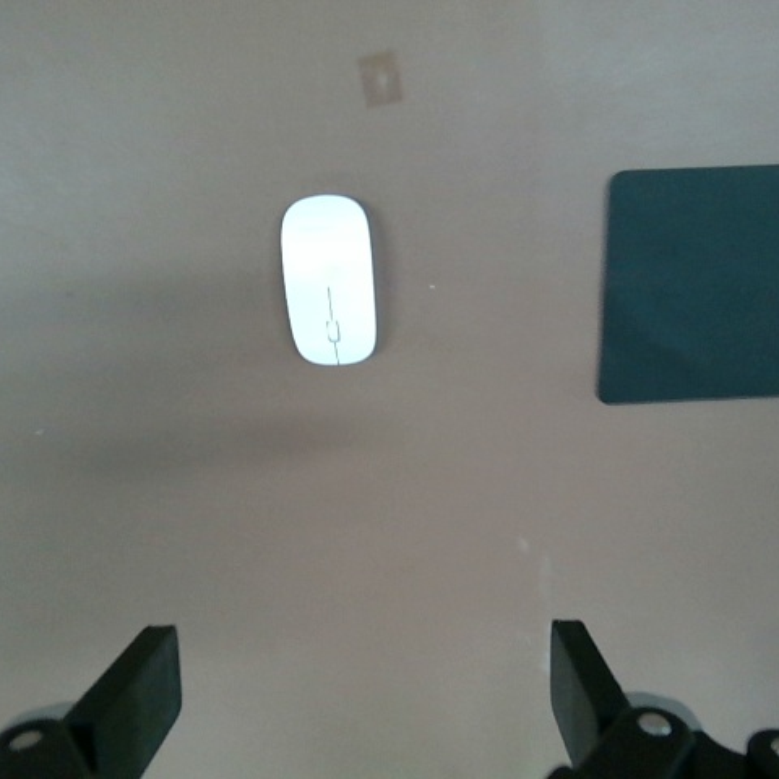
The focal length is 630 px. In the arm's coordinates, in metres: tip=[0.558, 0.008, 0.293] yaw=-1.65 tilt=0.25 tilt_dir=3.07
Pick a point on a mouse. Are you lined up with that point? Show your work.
Mouse: pixel (325, 231)
Spot straight below the gripper: (390, 344)
Offset right in the picture ≈ -0.040 m
Offset up in the picture ≈ 0.080 m
Picture right, in the arm's axes = (cos(yaw), sin(yaw)) = (cos(-1.65), sin(-1.65)) = (-0.079, -0.997)
Picture up, in the arm's axes = (-sin(yaw), cos(yaw)) = (0.997, -0.079)
Move = offset right × picture right + offset up × picture up = -0.040 × (-0.079, -0.997) + 0.080 × (0.997, -0.079) = (0.083, 0.034) m
Target = tip + move = (0.558, 0.008) + (0.083, 0.034) = (0.641, 0.042) m
Distance to move = √(0.083² + 0.034²) = 0.090 m
Lined up (within 0.02 m)? 0.090 ≥ 0.02, so no
